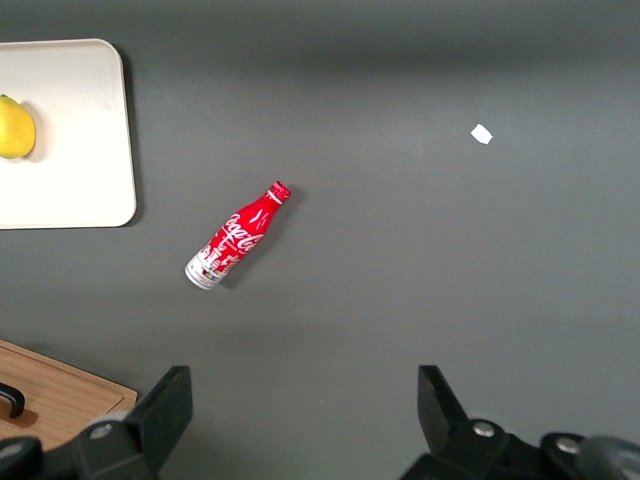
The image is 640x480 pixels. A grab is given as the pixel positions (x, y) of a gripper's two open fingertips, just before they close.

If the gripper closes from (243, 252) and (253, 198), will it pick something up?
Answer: No

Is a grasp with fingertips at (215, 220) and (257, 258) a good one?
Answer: Yes

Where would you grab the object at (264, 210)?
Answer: [[222, 218], [258, 252]]

